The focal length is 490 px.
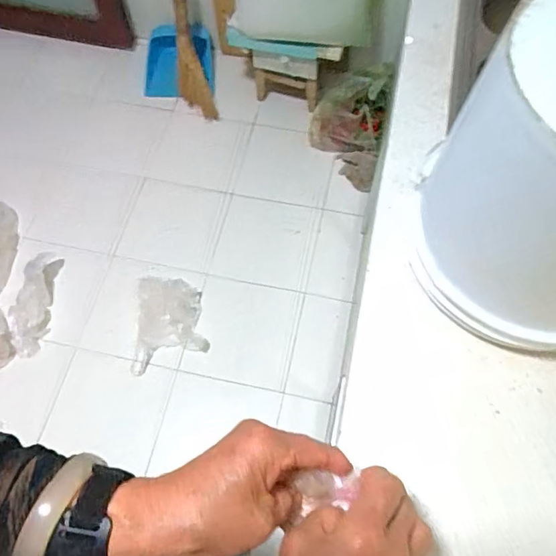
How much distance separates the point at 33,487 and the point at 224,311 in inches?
45.87

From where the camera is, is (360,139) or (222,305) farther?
(360,139)

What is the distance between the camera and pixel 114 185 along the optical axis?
69.73 inches

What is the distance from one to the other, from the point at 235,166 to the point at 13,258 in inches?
30.56

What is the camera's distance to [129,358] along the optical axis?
1.387 m

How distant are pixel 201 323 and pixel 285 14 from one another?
92.7 cm

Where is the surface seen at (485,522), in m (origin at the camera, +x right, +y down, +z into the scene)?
(0.196, 0.230, 0.461)

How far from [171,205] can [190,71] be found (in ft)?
1.580

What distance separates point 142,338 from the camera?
4.609 feet

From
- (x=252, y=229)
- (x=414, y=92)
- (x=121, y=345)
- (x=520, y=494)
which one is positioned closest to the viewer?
(x=520, y=494)

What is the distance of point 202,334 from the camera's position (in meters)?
1.413

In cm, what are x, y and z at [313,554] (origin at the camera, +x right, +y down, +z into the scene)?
(2.2, 17.1, 30.3)

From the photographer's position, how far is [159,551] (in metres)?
0.286

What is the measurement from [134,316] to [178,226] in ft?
1.099

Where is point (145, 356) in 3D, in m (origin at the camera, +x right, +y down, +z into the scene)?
(-0.374, 0.223, 1.385)

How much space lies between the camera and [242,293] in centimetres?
148.5

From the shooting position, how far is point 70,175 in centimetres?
183.4

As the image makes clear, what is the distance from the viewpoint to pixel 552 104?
0.428m

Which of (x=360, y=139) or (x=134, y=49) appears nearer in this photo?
(x=360, y=139)

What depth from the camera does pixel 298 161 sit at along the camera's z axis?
1688 mm

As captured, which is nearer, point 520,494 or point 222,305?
point 520,494

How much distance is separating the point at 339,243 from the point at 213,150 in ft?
1.966

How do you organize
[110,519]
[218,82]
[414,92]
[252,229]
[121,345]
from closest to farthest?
[110,519]
[414,92]
[121,345]
[252,229]
[218,82]
